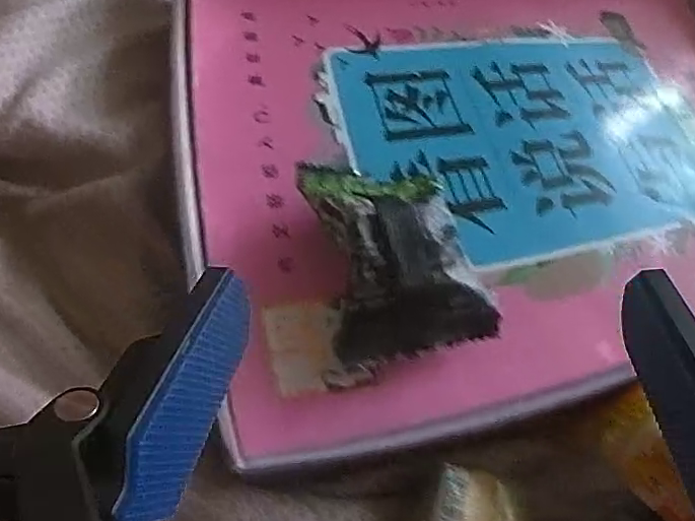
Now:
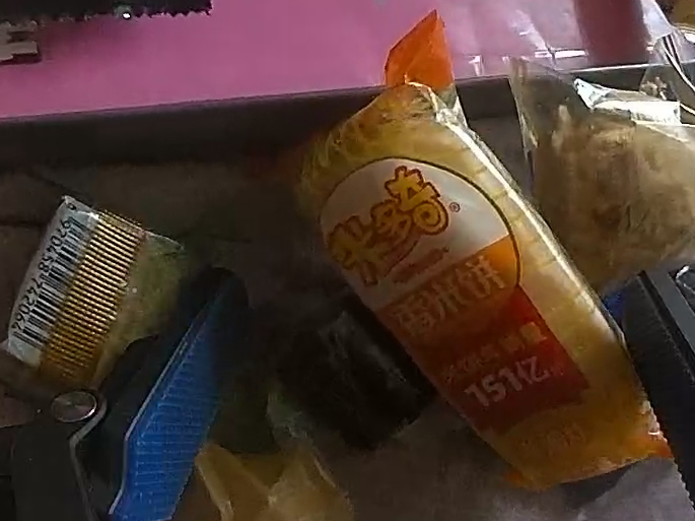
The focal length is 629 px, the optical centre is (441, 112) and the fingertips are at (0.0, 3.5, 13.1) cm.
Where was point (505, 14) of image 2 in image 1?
[689, 279]
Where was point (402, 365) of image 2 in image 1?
out of view
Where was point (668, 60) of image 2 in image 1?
out of view
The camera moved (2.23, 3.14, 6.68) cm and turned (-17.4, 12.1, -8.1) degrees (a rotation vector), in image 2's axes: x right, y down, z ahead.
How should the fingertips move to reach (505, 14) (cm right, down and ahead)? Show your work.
Same point in image 1: (689, 279)
Lens distortion: too large to triangulate
Depth by eye ~ 18.7 cm
Right of the camera = (x - centre x) * depth / focal length = (505 - 441) * 18.7 / 629 = 1.9 cm
Down from the camera = (y - centre y) * depth / focal length = (14 - 112) * 18.7 / 629 = -2.9 cm
Offset = (right, down, depth) - fingertips = (1.9, -2.9, 18.7) - (0.0, 3.5, 13.1) = (1.9, -6.4, 5.6) cm
Between the fingers? no
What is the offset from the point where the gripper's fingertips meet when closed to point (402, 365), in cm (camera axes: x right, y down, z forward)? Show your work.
Same point in image 1: out of view, so can't triangulate
Depth by eye ~ 11.6 cm
Right of the camera ~ -0.8 cm
Down from the camera ~ 4.9 cm
Offset = (right, down, depth) - fingertips = (-0.8, 4.9, 11.6) - (0.0, 3.5, 13.1) = (-0.8, 1.4, -1.5) cm
Between the fingers? maybe
